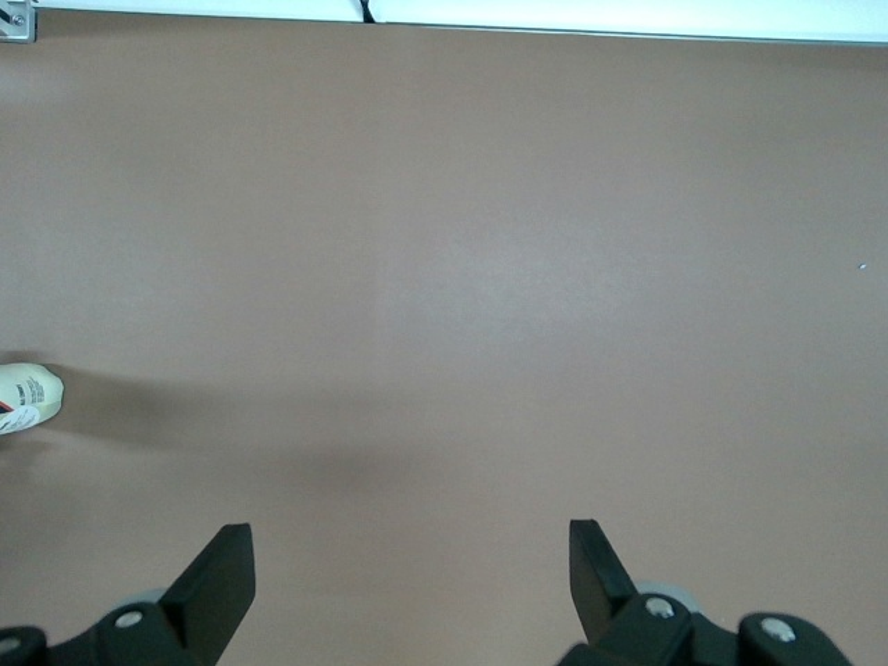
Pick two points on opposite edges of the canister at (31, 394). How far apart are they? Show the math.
True span: about 6.9 cm
Opposite edges: (31, 364), (31, 426)
Apparent span = 426 - 364 = 62 px
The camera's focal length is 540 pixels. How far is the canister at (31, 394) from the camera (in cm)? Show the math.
Distance from the camera = focal length * true span / apparent span = 540 * 6.9 / 62 = 60.1 cm
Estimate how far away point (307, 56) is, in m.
0.627
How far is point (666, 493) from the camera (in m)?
0.643
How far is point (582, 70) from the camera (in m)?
0.636
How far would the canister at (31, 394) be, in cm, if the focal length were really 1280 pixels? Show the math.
Distance from the camera = focal length * true span / apparent span = 1280 * 6.9 / 62 = 142.5 cm
